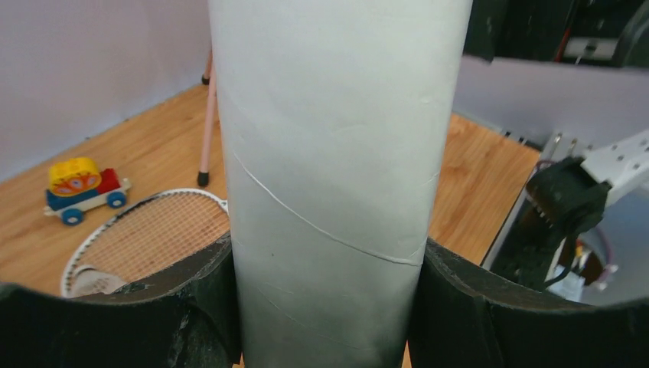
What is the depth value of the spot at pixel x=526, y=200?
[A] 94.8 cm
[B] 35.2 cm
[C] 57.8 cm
[C] 57.8 cm
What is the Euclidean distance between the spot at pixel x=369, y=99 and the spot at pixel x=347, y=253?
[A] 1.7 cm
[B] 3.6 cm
[B] 3.6 cm
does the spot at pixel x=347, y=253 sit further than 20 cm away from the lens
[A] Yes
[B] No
[B] No
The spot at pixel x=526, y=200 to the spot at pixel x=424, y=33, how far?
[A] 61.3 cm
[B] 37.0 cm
[A] 61.3 cm
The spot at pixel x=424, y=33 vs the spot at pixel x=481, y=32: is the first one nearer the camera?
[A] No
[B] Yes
[B] Yes
